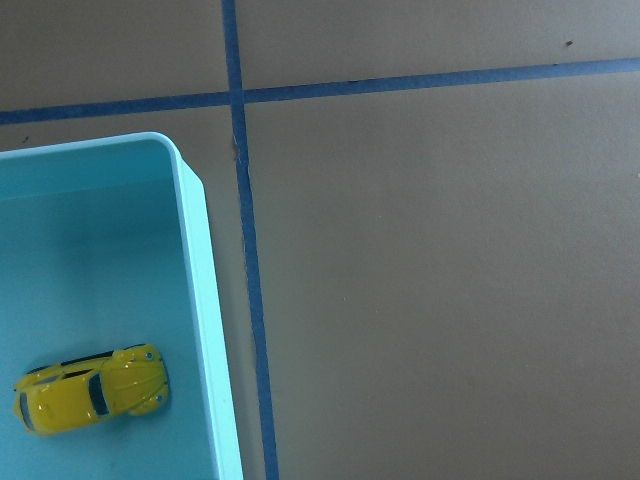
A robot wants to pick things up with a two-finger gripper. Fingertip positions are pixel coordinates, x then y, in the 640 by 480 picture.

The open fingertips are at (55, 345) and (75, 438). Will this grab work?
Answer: Yes

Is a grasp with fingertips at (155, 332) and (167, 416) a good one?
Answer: No

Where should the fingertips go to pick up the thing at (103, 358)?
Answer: [[83, 344], [97, 428]]

